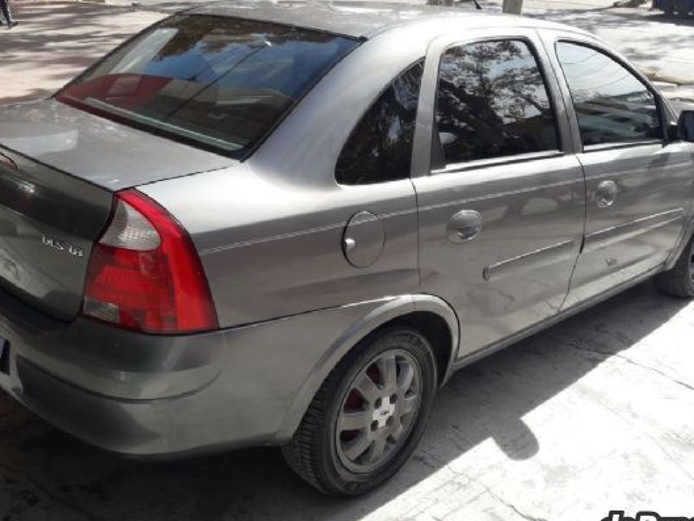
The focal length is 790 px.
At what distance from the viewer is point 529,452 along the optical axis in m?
3.27

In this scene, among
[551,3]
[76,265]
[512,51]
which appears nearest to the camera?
[76,265]

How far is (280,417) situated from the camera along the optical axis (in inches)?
97.2

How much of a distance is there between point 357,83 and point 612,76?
174cm

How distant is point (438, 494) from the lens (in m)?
2.97

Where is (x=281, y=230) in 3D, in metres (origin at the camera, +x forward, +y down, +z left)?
(2.35, -0.09, 0.20)

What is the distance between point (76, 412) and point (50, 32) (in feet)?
49.4

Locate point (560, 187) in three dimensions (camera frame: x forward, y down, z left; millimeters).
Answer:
(3298, -308, -895)

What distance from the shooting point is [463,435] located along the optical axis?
3354 millimetres

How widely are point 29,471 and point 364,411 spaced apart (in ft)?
4.14

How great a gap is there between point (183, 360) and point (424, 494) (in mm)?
1230

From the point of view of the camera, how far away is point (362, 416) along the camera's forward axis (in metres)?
2.78

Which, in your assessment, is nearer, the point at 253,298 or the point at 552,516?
the point at 253,298

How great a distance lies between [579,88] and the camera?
3528mm

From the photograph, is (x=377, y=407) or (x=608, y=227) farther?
(x=608, y=227)

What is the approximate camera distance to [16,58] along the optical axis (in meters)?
12.3

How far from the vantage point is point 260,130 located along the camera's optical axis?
2.55 meters

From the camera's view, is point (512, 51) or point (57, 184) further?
point (512, 51)

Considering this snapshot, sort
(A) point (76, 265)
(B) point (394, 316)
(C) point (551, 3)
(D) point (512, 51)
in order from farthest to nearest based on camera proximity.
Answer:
1. (C) point (551, 3)
2. (D) point (512, 51)
3. (B) point (394, 316)
4. (A) point (76, 265)

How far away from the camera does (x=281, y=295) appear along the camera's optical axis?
2360 millimetres

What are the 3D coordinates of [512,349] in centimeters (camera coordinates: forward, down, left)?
(413, 47, -86)

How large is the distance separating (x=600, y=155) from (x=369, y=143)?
140cm

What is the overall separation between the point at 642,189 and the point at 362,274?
1904 mm
